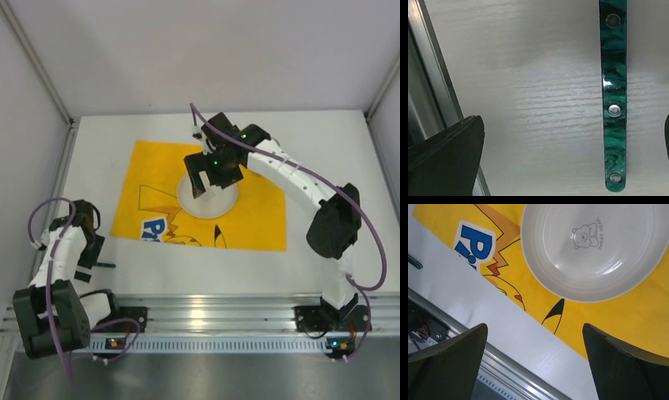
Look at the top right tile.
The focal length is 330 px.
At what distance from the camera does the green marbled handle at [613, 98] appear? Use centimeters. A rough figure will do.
Estimated at 16 cm.
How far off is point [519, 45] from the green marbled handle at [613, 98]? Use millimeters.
55 mm or so.
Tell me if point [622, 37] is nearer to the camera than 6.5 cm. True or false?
false
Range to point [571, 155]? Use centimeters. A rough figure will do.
The depth is 19 cm.
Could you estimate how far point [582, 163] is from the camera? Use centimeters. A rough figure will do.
Close to 20 cm.
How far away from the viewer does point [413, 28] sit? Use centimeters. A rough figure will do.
About 18 cm.
